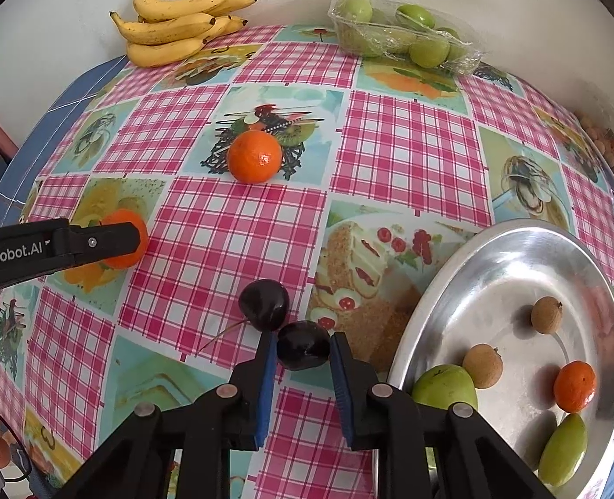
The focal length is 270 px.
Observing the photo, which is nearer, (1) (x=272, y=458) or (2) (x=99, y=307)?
(1) (x=272, y=458)

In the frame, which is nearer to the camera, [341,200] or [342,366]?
[342,366]

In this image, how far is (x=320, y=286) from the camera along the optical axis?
15.4 centimetres

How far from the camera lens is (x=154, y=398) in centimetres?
12.9

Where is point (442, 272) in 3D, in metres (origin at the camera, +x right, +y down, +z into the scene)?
(0.066, 0.010, 0.120)

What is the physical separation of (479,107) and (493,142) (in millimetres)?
53

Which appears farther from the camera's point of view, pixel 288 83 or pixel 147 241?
pixel 288 83

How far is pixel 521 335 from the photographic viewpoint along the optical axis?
13.1cm

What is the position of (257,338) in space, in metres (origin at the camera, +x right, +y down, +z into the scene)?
(-0.028, 0.050, 0.144)

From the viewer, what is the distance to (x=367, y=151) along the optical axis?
0.192m

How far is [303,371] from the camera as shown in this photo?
136 millimetres

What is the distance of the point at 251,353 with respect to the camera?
0.463 ft

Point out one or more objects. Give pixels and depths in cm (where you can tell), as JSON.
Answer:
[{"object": "small tangerine", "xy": [575, 385]}, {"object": "shallow polished metal tray", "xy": [499, 251], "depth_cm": 13.2}, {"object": "dark cherry", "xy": [304, 345], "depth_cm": 12.0}]

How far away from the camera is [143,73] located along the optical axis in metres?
0.296

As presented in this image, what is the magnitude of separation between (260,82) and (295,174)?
133mm

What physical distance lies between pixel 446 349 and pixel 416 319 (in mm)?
45

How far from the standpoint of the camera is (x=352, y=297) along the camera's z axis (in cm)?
15.1

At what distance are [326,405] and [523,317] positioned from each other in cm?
14.3
